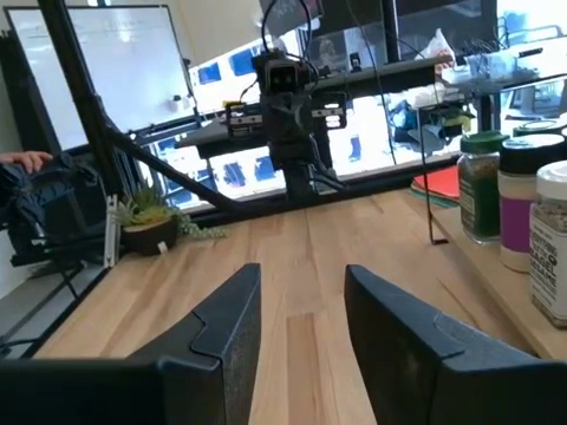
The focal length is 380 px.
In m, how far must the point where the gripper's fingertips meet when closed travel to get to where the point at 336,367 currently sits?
0.27

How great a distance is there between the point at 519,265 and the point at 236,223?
0.52 m

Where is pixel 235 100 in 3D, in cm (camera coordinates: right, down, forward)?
(-7.4, -17.2, 58.8)

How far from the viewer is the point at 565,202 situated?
0.800 ft

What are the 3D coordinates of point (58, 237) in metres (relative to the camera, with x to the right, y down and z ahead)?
(-0.524, 0.059, 0.867)

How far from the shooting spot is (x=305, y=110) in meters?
0.56

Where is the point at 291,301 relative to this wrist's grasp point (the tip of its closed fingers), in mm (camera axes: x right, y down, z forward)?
(2, 88, 350)

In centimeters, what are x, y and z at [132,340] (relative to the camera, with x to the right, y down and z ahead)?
(-18.0, 15.3, 44.8)

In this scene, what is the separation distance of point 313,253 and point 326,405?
0.928 ft

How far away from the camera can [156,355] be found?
2.25 inches

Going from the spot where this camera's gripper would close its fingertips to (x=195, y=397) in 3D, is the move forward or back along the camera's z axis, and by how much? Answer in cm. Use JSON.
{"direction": "back", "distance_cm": 6.4}

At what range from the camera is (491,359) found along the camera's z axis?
2.29 inches

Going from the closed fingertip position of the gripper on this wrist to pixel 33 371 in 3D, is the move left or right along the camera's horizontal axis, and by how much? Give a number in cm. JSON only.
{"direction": "left", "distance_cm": 3.0}

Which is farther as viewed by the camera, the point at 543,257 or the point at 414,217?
the point at 414,217

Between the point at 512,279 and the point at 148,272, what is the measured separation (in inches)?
20.49

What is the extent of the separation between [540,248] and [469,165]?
0.457ft

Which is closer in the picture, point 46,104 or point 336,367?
point 336,367

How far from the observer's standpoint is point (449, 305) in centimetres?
39.2

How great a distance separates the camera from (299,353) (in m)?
0.37

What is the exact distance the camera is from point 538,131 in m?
0.36

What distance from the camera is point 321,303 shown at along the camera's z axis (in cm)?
44.0

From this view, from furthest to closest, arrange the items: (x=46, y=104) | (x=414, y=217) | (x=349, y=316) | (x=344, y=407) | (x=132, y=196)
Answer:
(x=46, y=104) → (x=132, y=196) → (x=414, y=217) → (x=344, y=407) → (x=349, y=316)

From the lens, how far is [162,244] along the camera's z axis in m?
0.69

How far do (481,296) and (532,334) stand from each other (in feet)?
0.39

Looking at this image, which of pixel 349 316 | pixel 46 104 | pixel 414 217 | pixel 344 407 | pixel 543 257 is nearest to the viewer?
pixel 349 316

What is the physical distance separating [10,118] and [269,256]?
296.7cm

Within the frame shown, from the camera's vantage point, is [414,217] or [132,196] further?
[132,196]
